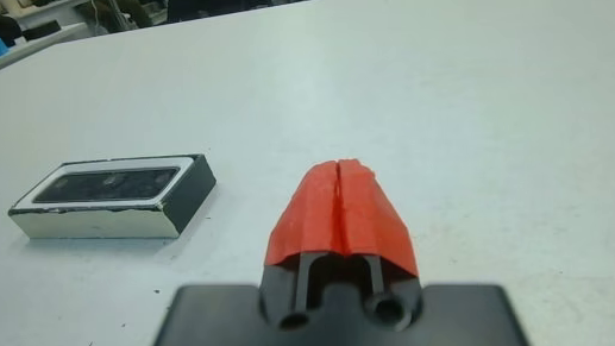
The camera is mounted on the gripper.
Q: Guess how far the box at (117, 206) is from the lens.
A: It's 0.179 m away.
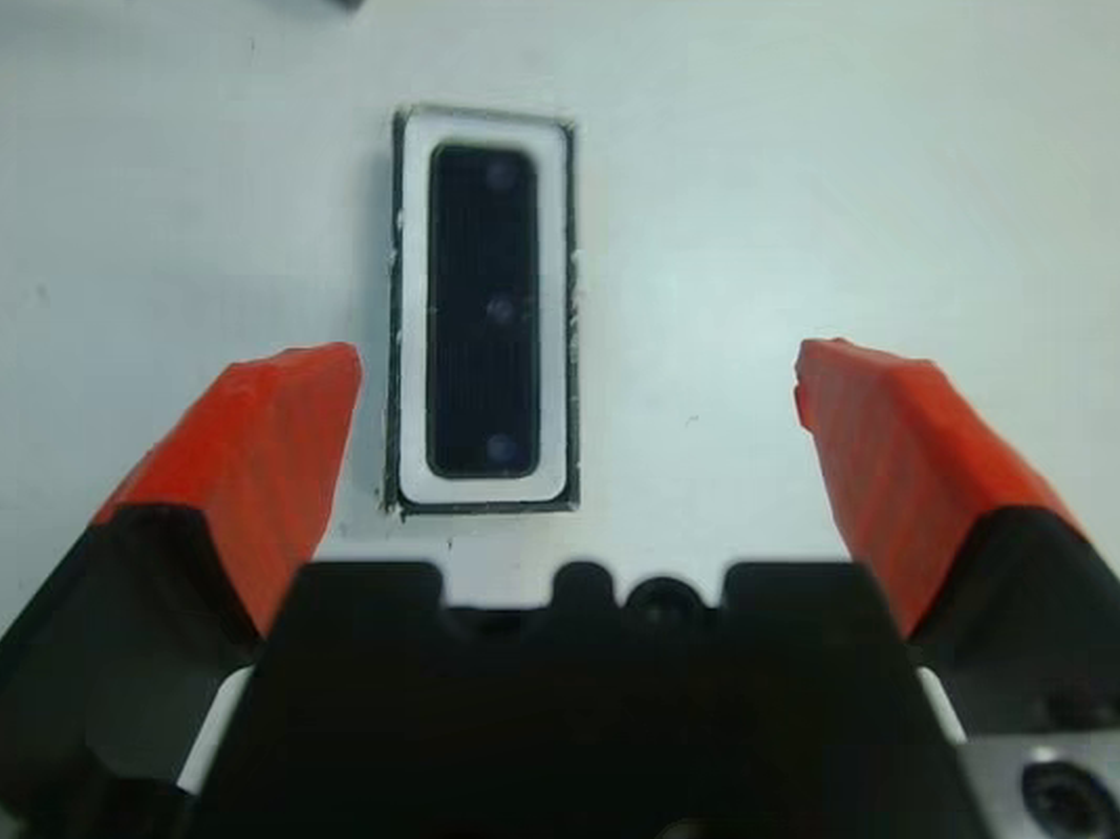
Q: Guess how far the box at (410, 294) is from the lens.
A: It's 0.161 m away.
